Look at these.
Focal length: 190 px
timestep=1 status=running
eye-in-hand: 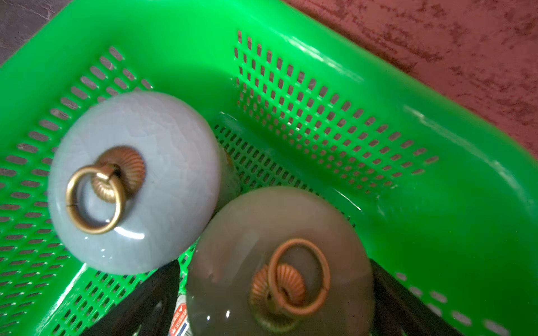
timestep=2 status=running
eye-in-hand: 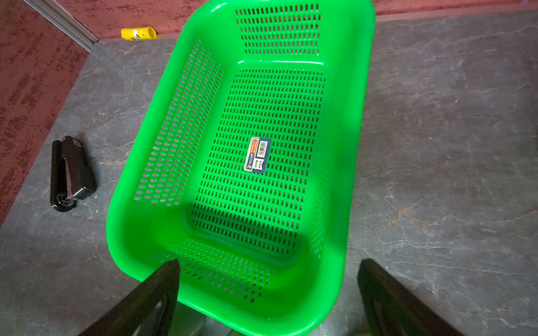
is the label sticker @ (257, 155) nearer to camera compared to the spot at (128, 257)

No.

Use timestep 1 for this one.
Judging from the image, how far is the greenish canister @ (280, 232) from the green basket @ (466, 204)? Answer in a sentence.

The greenish canister @ (280, 232) and the green basket @ (466, 204) sit about 9.9 centimeters from each other.

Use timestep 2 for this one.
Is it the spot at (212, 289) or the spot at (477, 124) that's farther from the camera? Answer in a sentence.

Of the spot at (212, 289) and the spot at (477, 124), the camera is farther from the spot at (477, 124).

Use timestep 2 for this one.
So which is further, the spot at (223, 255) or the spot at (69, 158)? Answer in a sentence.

Given the spot at (223, 255) and the spot at (69, 158), the farther one from the lens is the spot at (69, 158).

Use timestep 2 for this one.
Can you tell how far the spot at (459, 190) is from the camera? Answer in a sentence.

In camera coordinates, the spot at (459, 190) has a depth of 22.9 centimeters.

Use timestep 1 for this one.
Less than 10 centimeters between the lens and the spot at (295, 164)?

No.

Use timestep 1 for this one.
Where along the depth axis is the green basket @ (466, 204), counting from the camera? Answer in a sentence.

The green basket @ (466, 204) has a depth from the camera of 9.6 centimeters.

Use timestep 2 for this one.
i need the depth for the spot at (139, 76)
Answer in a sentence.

The camera sees the spot at (139, 76) at a depth of 44.1 centimeters.

